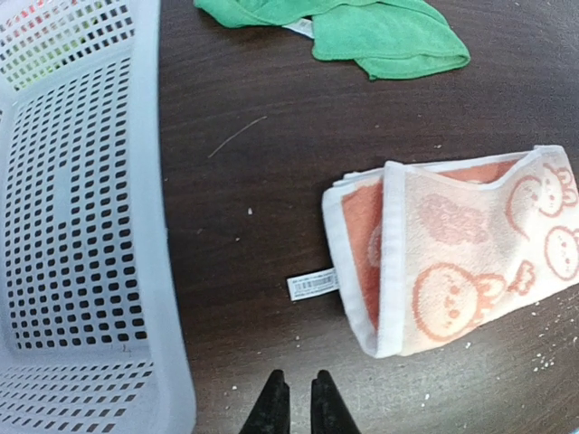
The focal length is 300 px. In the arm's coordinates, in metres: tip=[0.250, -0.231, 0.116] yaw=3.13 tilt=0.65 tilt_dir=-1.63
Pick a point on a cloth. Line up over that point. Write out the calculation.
Cloth: at (443, 248)
Spot straight below the gripper: (294, 338)
Error right in the picture ≈ 0.094 m
Error up in the picture ≈ 0.058 m
Picture right, in the arm's axes = (cos(yaw), sin(yaw)) = (cos(3.13), sin(3.13)) = (-1.000, 0.012)
Picture up, in the arm's axes = (-sin(yaw), cos(yaw)) = (-0.012, -1.000)
Move = error right × picture right + error up × picture up = 0.094 × (-1.000, 0.012) + 0.058 × (-0.012, -1.000) = (-0.095, -0.057) m
Target = tip + move = (0.250, -0.231) + (-0.095, -0.057) = (0.155, -0.288) m
Length of the move = √((-0.095)² + (-0.057)²) = 0.111 m
Lined up already (within 0.02 m)? 0.111 ≥ 0.02, so no
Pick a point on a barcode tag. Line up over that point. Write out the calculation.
Barcode tag: at (322, 282)
Spot straight below the gripper: (294, 338)
Error right in the picture ≈ 0.019 m
Error up in the picture ≈ 0.039 m
Picture right, in the arm's axes = (cos(yaw), sin(yaw)) = (cos(3.13), sin(3.13)) = (-1.000, 0.012)
Picture up, in the arm's axes = (-sin(yaw), cos(yaw)) = (-0.012, -1.000)
Move = error right × picture right + error up × picture up = 0.019 × (-1.000, 0.012) + 0.039 × (-0.012, -1.000) = (-0.019, -0.039) m
Target = tip + move = (0.250, -0.231) + (-0.019, -0.039) = (0.231, -0.270) m
Length of the move = √((-0.019)² + (-0.039)²) = 0.043 m
Lined up already (within 0.02 m)? 0.043 ≥ 0.02, so no
